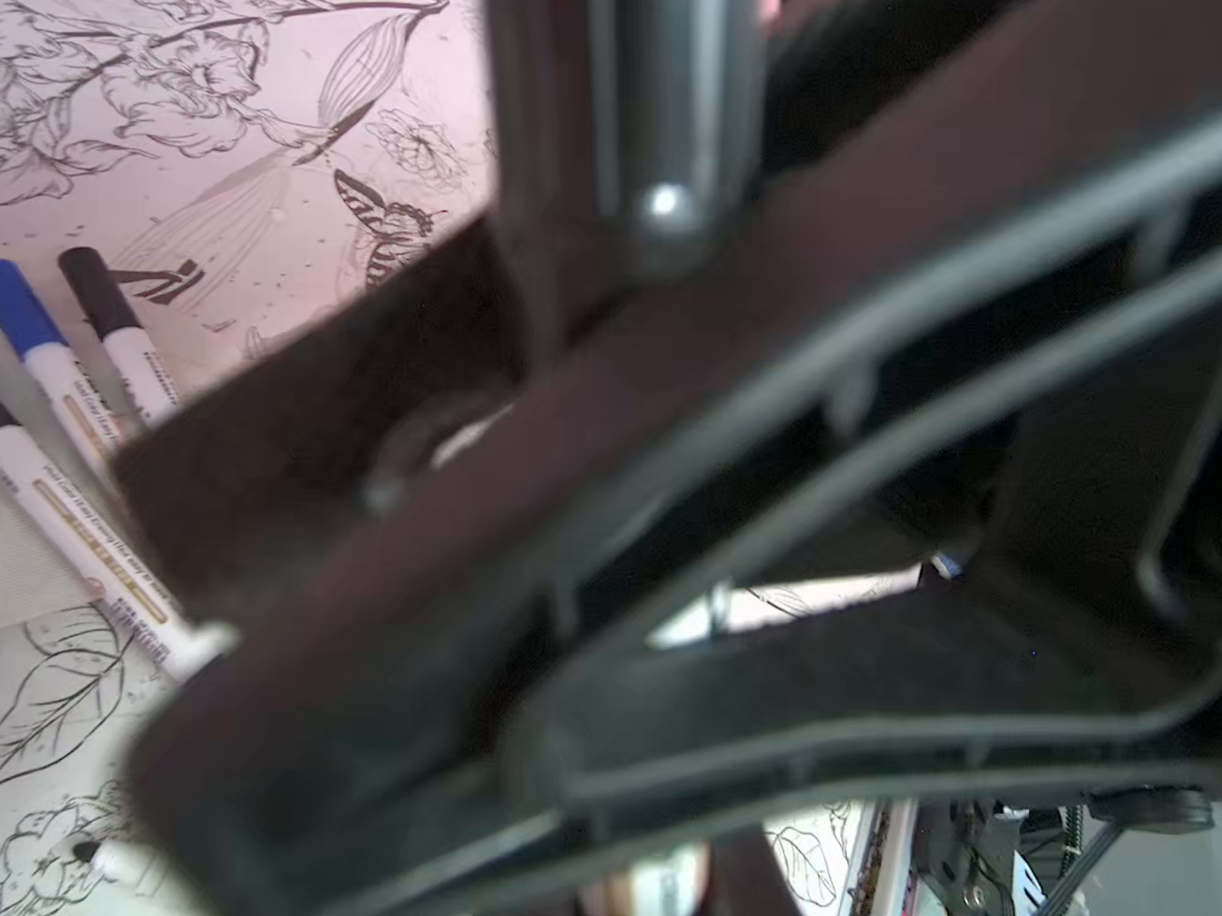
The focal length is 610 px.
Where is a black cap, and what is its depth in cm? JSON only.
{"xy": [81, 262], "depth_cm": 22.7}
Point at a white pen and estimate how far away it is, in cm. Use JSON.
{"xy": [75, 528], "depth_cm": 19.9}
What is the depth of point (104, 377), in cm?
23.0
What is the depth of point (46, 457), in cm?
20.5
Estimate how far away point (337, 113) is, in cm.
37.3
